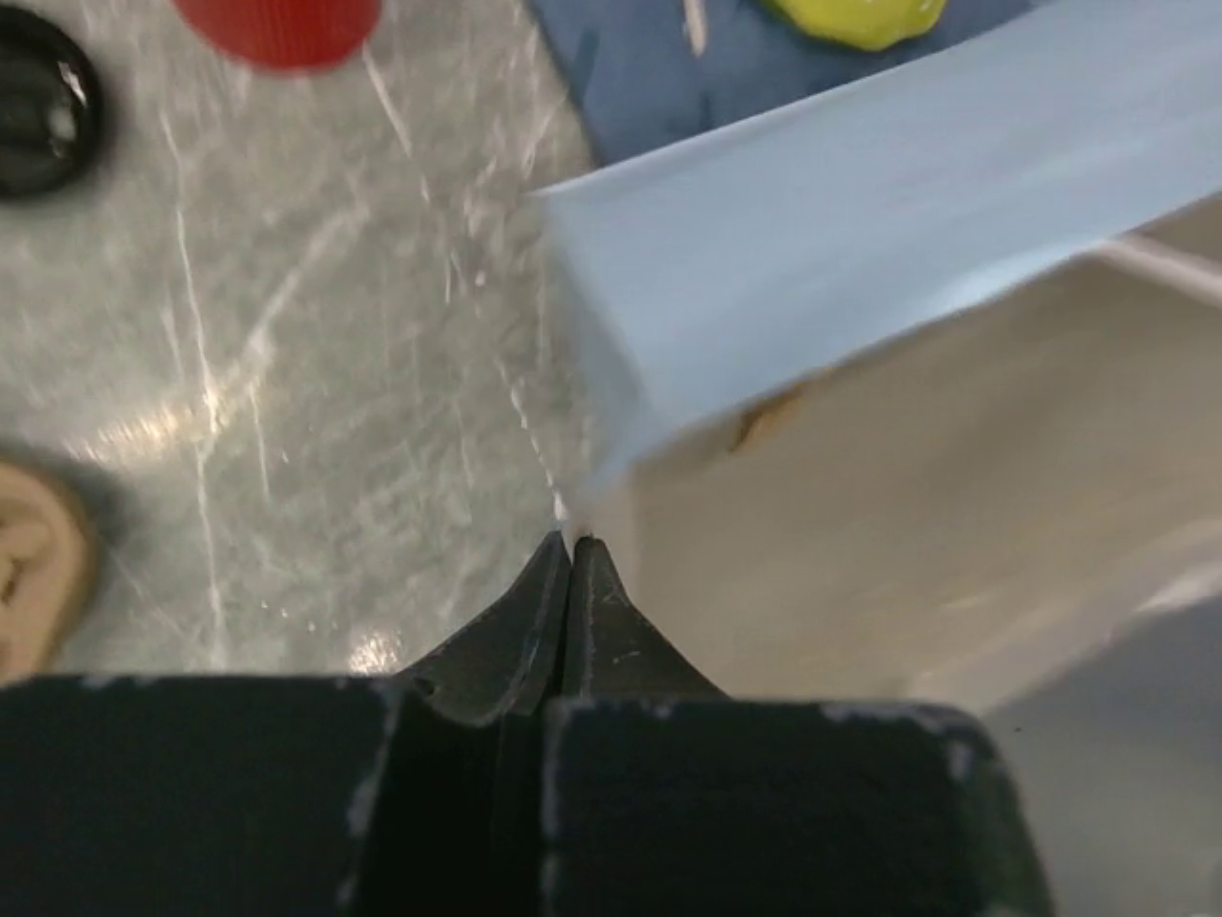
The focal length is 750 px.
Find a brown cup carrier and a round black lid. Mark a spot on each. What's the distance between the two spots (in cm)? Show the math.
Brown cup carrier: at (48, 553), depth ≈ 30.3 cm
Round black lid: at (48, 77), depth ≈ 34.6 cm
Difference in the image plane ≈ 21.9 cm
Depth difference = 34.6 - 30.3 = 4.3 cm
Distance = sqrt(difference in the image plane^2 + depth difference^2) = sqrt(21.9^2 + 4.3^2) = 22.3 cm
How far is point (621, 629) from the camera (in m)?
0.10
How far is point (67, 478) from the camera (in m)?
0.35
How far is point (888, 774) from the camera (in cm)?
3.1
